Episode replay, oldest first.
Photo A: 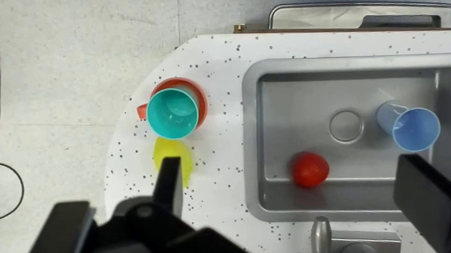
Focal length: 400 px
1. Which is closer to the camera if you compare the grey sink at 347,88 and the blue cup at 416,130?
blue cup
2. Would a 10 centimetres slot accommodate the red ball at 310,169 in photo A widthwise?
Yep
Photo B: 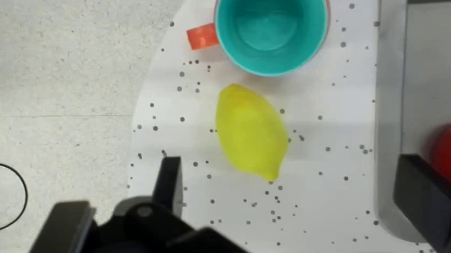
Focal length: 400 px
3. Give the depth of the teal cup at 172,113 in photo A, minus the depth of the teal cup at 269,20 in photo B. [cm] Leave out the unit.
18.7
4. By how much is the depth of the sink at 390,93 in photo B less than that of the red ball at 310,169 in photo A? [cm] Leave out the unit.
22.8
